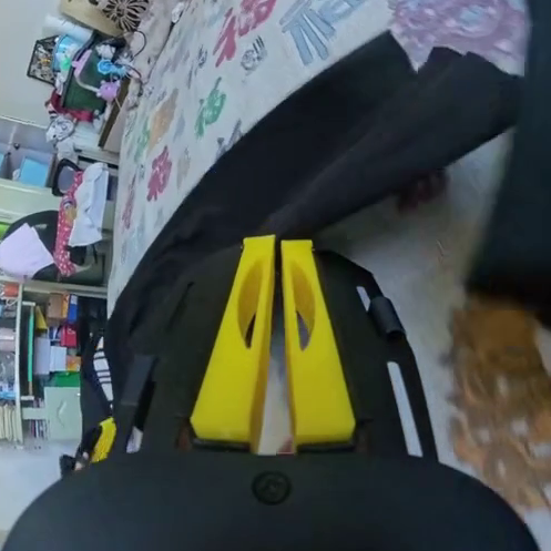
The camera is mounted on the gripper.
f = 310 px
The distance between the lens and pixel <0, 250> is 1.394 m.
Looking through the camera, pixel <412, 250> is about 0.195 m away.
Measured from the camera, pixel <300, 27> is 0.304 m away.
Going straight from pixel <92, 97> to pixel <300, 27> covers 1.813 m.
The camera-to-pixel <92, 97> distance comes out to 1.496 m.
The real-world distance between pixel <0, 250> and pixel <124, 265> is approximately 1.337 m.
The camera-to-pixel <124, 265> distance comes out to 0.785 m.
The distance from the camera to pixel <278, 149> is 0.303 m.
